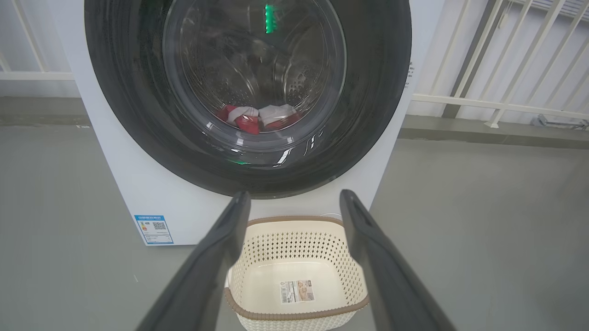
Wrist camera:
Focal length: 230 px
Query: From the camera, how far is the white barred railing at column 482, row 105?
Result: 130.7 centimetres
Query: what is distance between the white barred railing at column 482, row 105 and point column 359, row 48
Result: 142.0 centimetres
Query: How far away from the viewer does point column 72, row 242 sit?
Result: 61.2 centimetres
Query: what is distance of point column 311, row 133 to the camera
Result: 46.6 centimetres
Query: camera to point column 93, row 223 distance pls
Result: 67.2 centimetres
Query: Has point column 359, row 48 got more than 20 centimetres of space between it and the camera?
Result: yep
